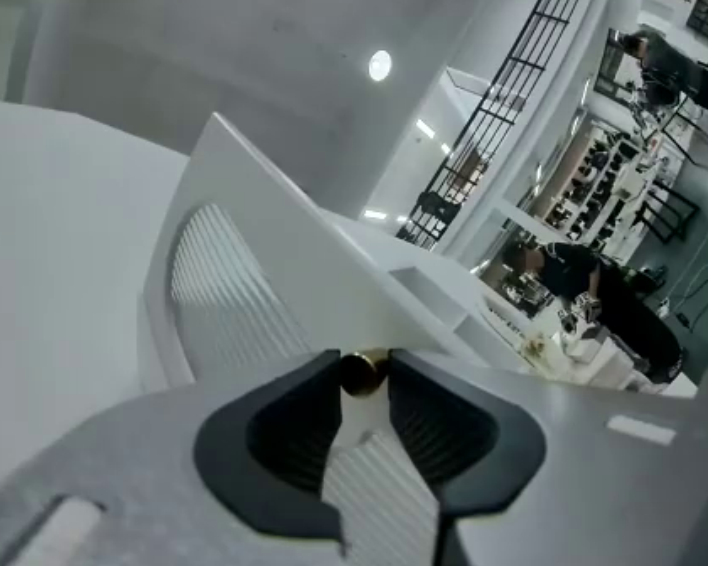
**Question:** How much distance separates the camera from the point at [415, 112]? (Unit: m)
**Answer:** 4.97 meters

**Question:** From this vantage point, how far off is the point at [600, 219]? (Unit: m)
**Answer:** 3.32 meters

**Question:** Compute the depth of the point at [302, 147] in camera coordinates. (Unit: m)
**Answer:** 4.70 meters

**Question:** How far back from the lens is the point at [476, 17]? (Unit: m)
**Answer:** 3.54 meters

**Question:** In this image, is the point at [309, 169] over 7 meters away from the camera?
**Answer:** no

